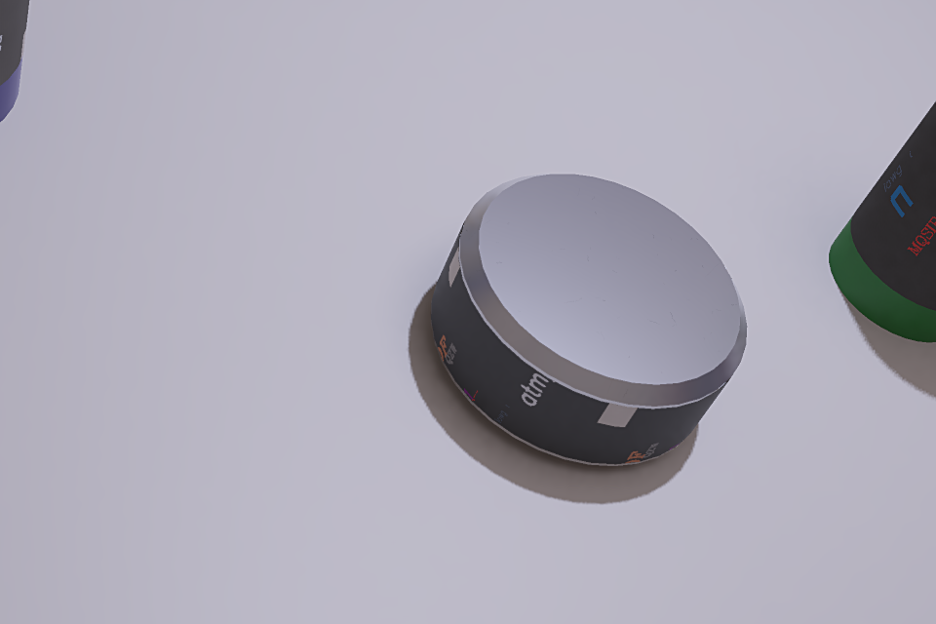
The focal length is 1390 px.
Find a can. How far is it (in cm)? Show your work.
Position in the image: (586, 319)
Opposite edges: (458, 234), (711, 403)
Span in the image = √((711 - 458)² + (403 - 234)²) = 304 px
Actual span ≈ 8.1 cm
Depth = focal length × actual span / span in the image = 1390 × 8.1 / 304 = 37.0 cm
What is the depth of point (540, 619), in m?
0.340
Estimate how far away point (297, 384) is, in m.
0.364
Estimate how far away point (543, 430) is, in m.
0.365
